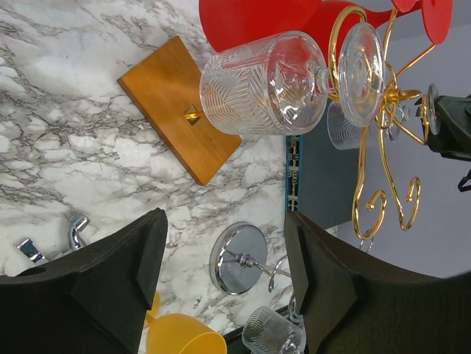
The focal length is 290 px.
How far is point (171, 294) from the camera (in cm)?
49.4
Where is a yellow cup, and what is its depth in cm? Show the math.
Location: (175, 333)
Opposite edges: (148, 333), (218, 333)
Span in the image = 218 - 148 = 70 px
Physical span ≈ 8.8 cm
Distance = focal length * physical span / span in the image = 290 * 8.8 / 70 = 36.5 cm
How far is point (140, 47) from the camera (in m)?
0.42
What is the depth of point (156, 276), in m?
0.13
